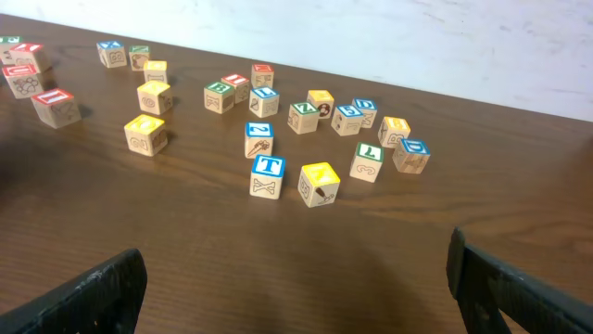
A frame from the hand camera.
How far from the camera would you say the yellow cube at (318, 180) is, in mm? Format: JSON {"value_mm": 284}
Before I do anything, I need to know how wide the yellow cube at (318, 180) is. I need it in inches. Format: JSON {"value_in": 1.7}
